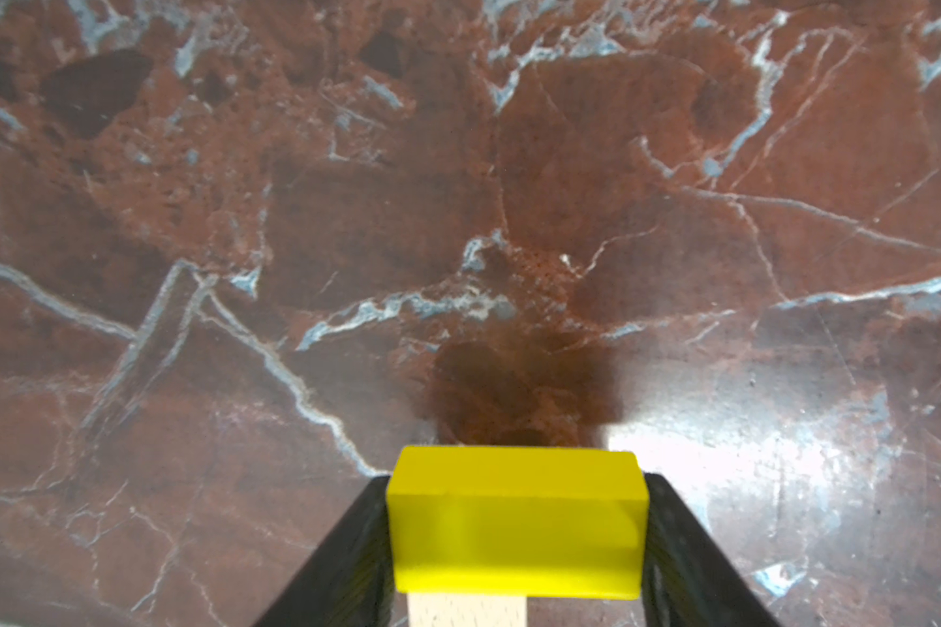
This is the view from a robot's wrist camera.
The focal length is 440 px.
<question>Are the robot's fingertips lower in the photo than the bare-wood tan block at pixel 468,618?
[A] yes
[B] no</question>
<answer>B</answer>
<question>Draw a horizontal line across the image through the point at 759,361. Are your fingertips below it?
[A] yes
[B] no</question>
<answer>A</answer>
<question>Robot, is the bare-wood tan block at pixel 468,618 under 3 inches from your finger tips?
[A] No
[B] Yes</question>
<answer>B</answer>
